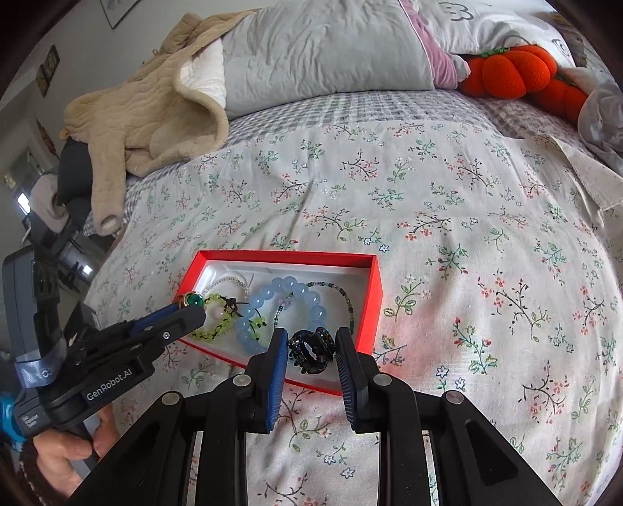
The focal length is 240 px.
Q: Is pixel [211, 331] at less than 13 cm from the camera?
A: No.
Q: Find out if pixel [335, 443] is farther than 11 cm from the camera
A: Yes.
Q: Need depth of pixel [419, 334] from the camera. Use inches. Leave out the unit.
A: 7
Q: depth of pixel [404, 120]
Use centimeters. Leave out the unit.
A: 31
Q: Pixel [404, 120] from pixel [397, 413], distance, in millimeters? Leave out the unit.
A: 403
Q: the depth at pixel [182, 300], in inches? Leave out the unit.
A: 7
